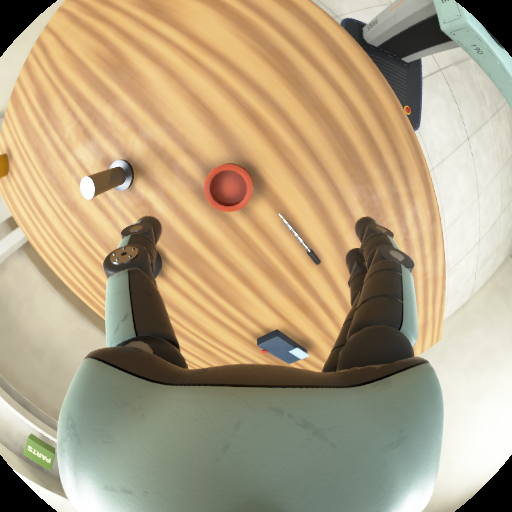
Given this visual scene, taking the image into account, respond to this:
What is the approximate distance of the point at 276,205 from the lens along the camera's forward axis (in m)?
0.317

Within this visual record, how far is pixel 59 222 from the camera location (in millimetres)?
326

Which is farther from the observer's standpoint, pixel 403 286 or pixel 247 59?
pixel 247 59

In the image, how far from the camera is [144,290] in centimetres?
7.1

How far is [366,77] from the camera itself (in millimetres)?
186

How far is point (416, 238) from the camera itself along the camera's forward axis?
1.110 ft

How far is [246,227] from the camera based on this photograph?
34.0 cm

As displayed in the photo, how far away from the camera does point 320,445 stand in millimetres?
17

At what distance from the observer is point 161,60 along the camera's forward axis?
0.175 m

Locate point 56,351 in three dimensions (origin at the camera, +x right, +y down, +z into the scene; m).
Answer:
(-2.165, 1.036, 1.125)

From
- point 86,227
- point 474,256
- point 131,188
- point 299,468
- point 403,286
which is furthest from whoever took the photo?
point 474,256

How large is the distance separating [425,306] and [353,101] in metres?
0.635

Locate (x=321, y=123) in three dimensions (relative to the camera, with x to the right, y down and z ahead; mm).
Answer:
(101, -204, 241)

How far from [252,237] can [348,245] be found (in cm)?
18.8

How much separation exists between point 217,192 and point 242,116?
0.427 feet

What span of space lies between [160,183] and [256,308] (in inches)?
13.23

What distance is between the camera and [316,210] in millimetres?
320

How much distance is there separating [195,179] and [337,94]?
27.2 centimetres

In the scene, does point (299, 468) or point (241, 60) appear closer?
point (299, 468)

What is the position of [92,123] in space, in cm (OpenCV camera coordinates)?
(-31.6, -25.6, 21.8)

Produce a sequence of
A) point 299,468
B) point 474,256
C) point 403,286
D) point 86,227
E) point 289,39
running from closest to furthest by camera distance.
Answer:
point 299,468, point 403,286, point 289,39, point 86,227, point 474,256

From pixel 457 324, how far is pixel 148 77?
3.697m

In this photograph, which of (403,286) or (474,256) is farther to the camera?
(474,256)
